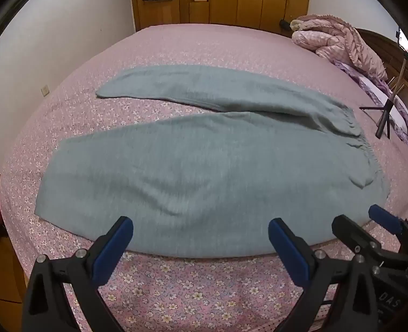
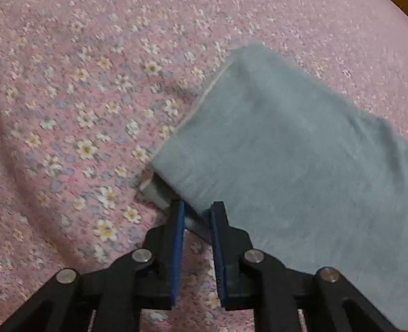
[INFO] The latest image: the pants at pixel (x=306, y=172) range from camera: 0.156 meters
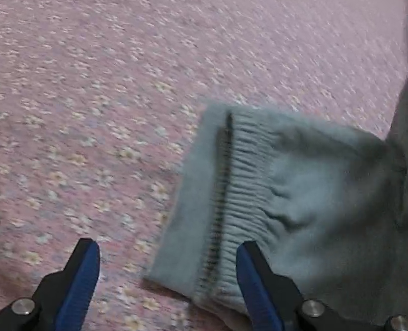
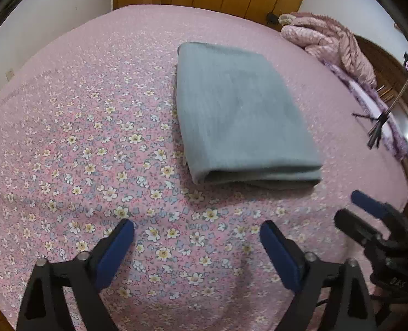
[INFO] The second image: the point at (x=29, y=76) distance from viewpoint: 0.131 meters
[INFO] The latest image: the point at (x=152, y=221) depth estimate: 0.122 meters
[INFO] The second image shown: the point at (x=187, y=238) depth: 0.135 meters
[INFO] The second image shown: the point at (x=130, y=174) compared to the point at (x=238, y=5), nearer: the point at (x=130, y=174)
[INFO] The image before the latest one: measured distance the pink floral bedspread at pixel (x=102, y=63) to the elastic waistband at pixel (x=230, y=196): 0.156 meters
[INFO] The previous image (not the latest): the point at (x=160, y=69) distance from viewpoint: 0.259 meters
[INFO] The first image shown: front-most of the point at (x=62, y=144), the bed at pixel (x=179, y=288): the bed at pixel (x=179, y=288)
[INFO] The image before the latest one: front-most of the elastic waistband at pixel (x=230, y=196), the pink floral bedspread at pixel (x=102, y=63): the elastic waistband
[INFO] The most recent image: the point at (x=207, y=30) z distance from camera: 0.416 meters
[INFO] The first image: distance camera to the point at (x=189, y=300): 0.124 meters
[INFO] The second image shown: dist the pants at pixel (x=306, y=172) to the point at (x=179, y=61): 0.118 meters
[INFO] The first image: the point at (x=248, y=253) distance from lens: 0.148 meters
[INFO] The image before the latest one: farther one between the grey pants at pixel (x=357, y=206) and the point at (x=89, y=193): the grey pants at pixel (x=357, y=206)
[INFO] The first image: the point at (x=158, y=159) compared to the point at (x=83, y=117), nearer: the point at (x=158, y=159)
